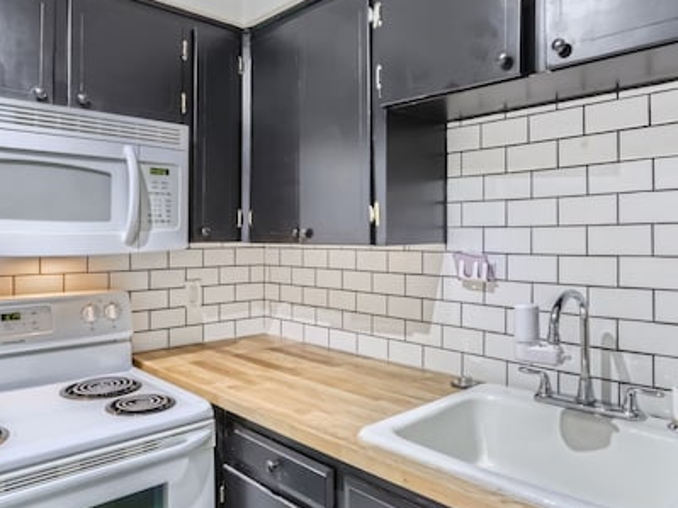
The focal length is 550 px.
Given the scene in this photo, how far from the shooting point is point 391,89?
1577 mm

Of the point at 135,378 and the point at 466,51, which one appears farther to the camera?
the point at 135,378

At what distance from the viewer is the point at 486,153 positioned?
1739mm

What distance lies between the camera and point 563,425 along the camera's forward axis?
4.75 feet

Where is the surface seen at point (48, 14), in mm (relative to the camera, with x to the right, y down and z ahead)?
(-882, -728, 1638)

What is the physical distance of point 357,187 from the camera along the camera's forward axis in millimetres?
1687

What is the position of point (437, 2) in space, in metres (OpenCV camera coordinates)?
(0.26, -0.68, 1.45)

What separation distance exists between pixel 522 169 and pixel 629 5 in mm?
603

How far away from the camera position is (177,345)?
91.1 inches

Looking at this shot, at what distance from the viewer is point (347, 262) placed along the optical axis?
86.8 inches

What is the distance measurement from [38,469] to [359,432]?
2.50 ft

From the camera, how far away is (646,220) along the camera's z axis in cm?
141

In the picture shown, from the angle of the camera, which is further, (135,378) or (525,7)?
(135,378)

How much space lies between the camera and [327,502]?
1.37 meters

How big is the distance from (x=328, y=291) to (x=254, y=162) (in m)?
0.61

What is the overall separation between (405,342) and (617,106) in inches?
40.3

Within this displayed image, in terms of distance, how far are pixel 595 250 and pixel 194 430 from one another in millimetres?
1233

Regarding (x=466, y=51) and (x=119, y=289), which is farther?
(x=119, y=289)

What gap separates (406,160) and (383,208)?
185mm

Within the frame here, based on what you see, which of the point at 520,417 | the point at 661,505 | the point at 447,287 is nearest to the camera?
the point at 661,505

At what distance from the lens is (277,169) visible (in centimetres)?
199

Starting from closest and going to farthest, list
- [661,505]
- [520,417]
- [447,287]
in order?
[661,505] < [520,417] < [447,287]

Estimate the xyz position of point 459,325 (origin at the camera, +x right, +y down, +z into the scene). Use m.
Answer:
(0.40, 0.23, 1.82)
